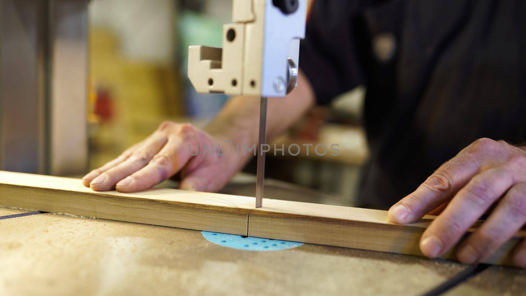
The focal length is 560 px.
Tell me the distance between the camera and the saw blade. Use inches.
22.1
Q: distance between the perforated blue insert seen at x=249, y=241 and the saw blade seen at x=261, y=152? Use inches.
3.5
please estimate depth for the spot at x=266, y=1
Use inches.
19.0
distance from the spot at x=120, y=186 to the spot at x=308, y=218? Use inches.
8.2
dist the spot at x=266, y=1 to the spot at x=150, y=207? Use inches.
9.3
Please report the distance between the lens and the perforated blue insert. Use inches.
21.2
